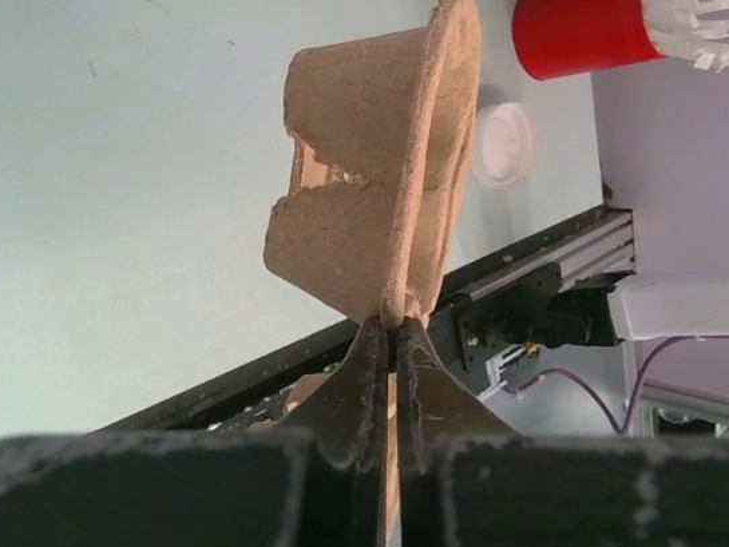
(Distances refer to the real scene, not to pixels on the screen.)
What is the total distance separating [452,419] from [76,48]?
1.300 feet

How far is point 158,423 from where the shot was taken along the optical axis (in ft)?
1.444

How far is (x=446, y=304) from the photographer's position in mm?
619

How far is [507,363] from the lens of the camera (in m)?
0.688

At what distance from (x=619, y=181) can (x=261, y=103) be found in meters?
0.609

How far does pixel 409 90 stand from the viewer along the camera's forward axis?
0.425ft

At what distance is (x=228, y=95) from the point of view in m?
0.447

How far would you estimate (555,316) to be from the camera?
1.984 feet

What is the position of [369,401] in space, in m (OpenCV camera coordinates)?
(0.001, 0.020, 0.090)

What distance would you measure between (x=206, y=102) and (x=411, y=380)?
390 mm

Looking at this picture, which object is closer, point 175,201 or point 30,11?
point 30,11

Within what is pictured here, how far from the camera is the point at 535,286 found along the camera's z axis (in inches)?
27.24

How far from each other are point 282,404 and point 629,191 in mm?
628

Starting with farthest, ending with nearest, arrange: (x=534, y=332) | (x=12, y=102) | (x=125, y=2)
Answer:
1. (x=534, y=332)
2. (x=125, y=2)
3. (x=12, y=102)

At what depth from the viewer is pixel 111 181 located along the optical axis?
0.402m

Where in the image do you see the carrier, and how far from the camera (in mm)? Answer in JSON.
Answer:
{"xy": [379, 163], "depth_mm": 140}

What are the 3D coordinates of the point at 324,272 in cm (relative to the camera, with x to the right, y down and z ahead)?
(-1.0, 0.0, 15.5)

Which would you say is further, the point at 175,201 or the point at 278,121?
the point at 278,121
